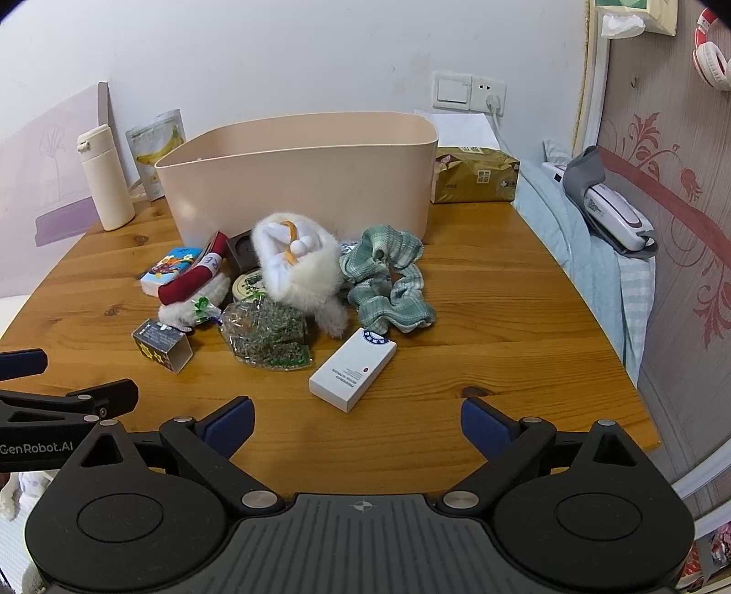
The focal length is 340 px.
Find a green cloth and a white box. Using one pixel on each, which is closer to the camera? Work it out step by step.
Green cloth: pixel (389, 283), depth ≈ 27.1 cm
White box: pixel (353, 369), depth ≈ 22.3 cm
Comparison: 22.3 < 27.1
Closer: white box
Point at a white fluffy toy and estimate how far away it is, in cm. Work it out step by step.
Pixel: (297, 265)
Edge pixels: (264, 287), (340, 265)
Apparent size = √((340 - 264)² + (287 - 265)²) = 79 px
Physical size ≈ 5.8 cm
Distance = focal length × physical size / apparent size = 340 × 5.8 / 79 = 25.0 cm
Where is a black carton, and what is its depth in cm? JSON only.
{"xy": [162, 346], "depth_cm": 22.8}
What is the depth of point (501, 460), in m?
0.070
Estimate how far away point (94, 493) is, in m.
0.046
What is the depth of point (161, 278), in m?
0.296
